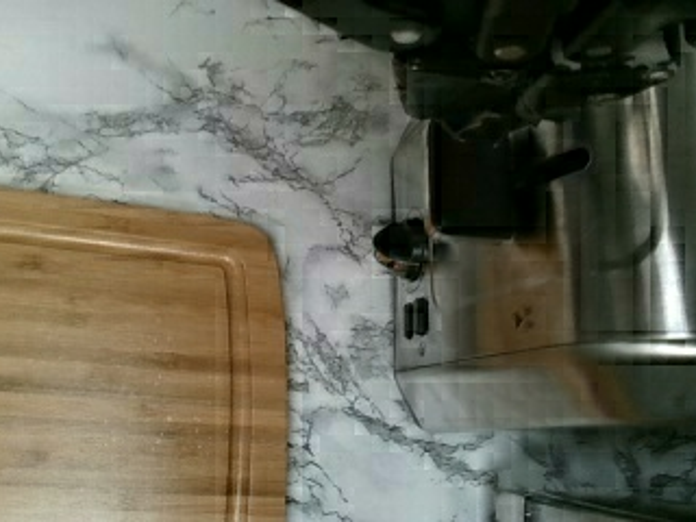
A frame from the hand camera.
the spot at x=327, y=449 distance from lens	32.5 centimetres
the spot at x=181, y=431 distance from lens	29.4 centimetres
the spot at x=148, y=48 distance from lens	34.6 centimetres
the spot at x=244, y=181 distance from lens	34.3 centimetres
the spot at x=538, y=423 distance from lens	21.6 centimetres
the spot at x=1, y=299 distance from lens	28.7 centimetres
